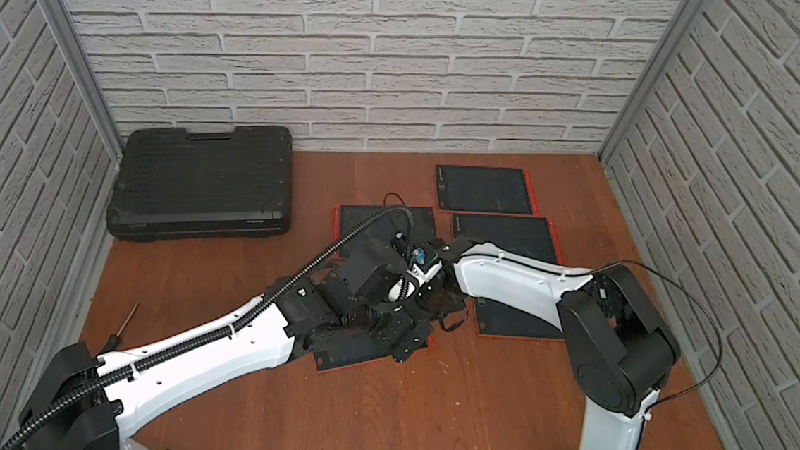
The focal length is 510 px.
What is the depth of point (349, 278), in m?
0.578
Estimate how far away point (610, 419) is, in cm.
54.9
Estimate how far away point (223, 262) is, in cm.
106.0
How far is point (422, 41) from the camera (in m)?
1.044
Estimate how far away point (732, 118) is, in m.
0.875
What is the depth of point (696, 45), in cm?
96.9
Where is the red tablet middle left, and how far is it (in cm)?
(392, 240), 81.8 cm
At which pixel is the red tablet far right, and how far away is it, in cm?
(485, 189), 116.1 cm
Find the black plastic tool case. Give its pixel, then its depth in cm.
(169, 183), 106.9 cm
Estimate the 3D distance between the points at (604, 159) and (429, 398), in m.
0.762
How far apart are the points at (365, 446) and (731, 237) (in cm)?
71.1
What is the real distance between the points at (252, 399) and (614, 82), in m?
0.989
